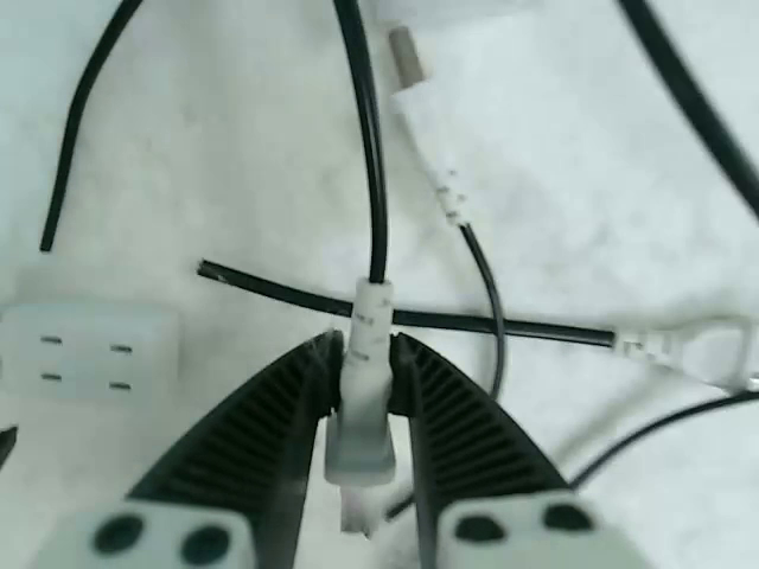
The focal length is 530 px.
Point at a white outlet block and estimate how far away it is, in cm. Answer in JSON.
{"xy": [88, 350], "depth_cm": 15.6}
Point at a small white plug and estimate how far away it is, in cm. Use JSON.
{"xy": [715, 352], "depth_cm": 15.9}
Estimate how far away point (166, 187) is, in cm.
16.1
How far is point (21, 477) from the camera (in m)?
0.187
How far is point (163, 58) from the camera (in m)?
0.153
